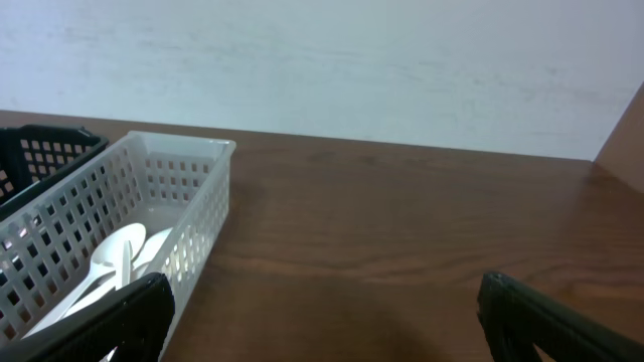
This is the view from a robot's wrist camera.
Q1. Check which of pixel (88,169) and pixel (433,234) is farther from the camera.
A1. pixel (433,234)

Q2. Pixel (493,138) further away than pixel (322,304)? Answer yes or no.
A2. yes

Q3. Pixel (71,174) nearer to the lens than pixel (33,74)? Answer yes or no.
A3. yes

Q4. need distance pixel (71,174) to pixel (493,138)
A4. 25.4 in

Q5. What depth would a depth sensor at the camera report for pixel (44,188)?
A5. 10.8 in

